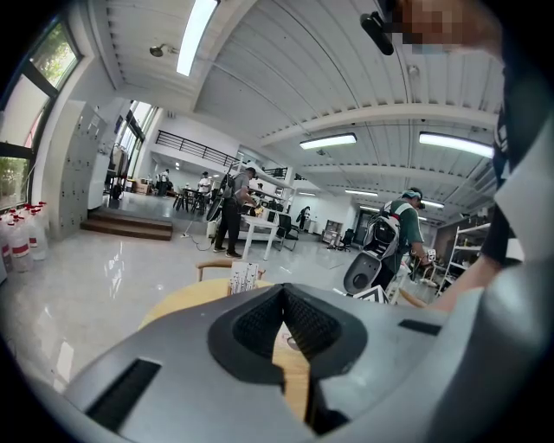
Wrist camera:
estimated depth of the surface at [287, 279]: 205.3 centimeters.
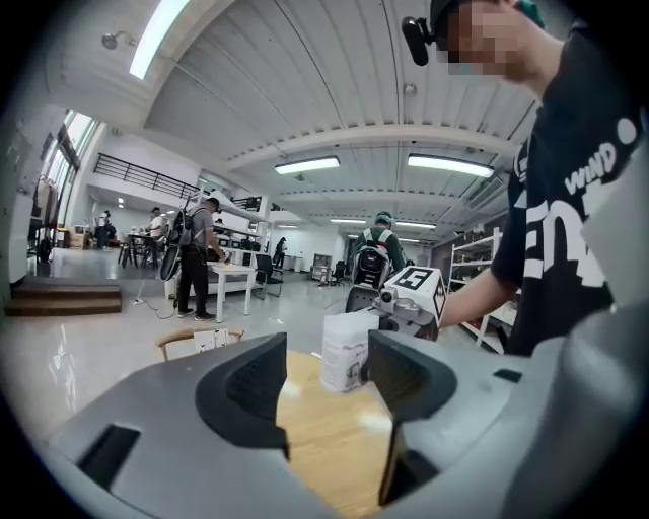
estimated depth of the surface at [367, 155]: 229.0 centimeters.
